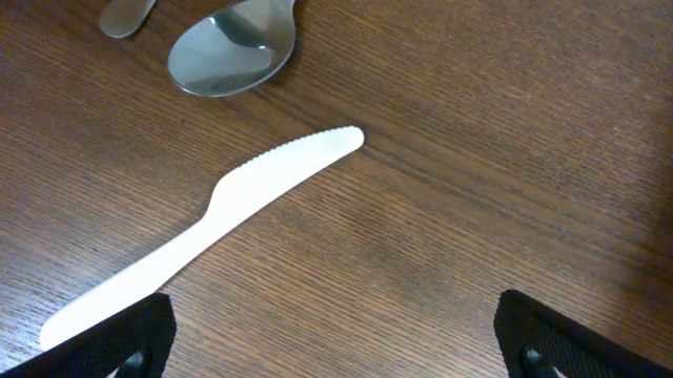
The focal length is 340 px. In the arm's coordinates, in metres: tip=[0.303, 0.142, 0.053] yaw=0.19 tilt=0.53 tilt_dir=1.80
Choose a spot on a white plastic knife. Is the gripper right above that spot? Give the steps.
White plastic knife: at (269, 174)
Where the gripper would land: (339, 272)
Error right in the image ≈ -0.033 m
Error up in the image ≈ 0.045 m
Image right, in the arm's axes = (cos(yaw), sin(yaw)) = (cos(0.19), sin(0.19)) = (0.982, 0.189)
Image up, in the arm's axes = (-sin(yaw), cos(yaw)) = (-0.189, 0.982)
Move = error right × image right + error up × image up = -0.033 × (0.982, 0.189) + 0.045 × (-0.189, 0.982) = (-0.041, 0.038) m
New position = tip + move = (0.303, 0.142) + (-0.041, 0.038) = (0.262, 0.180) m
Length of the move = √((-0.041)² + 0.038²) = 0.056 m
Lined up (within 0.02 m)? 0.056 ≥ 0.02, so no
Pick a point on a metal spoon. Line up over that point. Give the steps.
Metal spoon: at (232, 50)
Where the gripper would land: (339, 272)
Error right in the image ≈ -0.050 m
Error up in the image ≈ 0.103 m
Image right, in the arm's axes = (cos(yaw), sin(yaw)) = (cos(0.19), sin(0.19)) = (0.982, 0.189)
Image up, in the arm's axes = (-sin(yaw), cos(yaw)) = (-0.189, 0.982)
Move = error right × image right + error up × image up = -0.050 × (0.982, 0.189) + 0.103 × (-0.189, 0.982) = (-0.069, 0.092) m
New position = tip + move = (0.303, 0.142) + (-0.069, 0.092) = (0.234, 0.234) m
Length of the move = √((-0.069)² + 0.092²) = 0.115 m
Lined up before moving (within 0.02 m)? 0.115 ≥ 0.02, so no
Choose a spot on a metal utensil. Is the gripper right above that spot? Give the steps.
Metal utensil: at (116, 20)
Where the gripper would land: (339, 272)
Error right in the image ≈ -0.110 m
Error up in the image ≈ 0.121 m
Image right, in the arm's axes = (cos(yaw), sin(yaw)) = (cos(0.19), sin(0.19)) = (0.982, 0.189)
Image up, in the arm's axes = (-sin(yaw), cos(yaw)) = (-0.189, 0.982)
Move = error right × image right + error up × image up = -0.110 × (0.982, 0.189) + 0.121 × (-0.189, 0.982) = (-0.131, 0.098) m
New position = tip + move = (0.303, 0.142) + (-0.131, 0.098) = (0.172, 0.240) m
Length of the move = √((-0.131)² + 0.098²) = 0.164 m
Lined up (within 0.02 m)? 0.164 ≥ 0.02, so no
